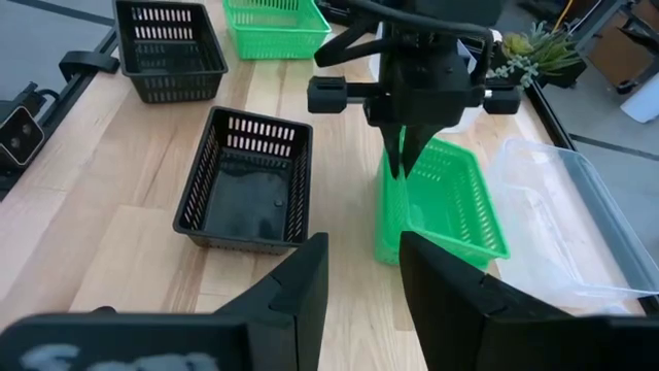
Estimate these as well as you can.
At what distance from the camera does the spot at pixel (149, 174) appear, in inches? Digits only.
14

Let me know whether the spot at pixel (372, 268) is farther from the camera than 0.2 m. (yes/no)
Yes.

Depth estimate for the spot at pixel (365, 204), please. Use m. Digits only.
0.40

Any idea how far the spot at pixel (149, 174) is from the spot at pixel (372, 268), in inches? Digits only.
10

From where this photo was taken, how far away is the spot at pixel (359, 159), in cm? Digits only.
44

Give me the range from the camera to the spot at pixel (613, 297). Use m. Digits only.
0.34

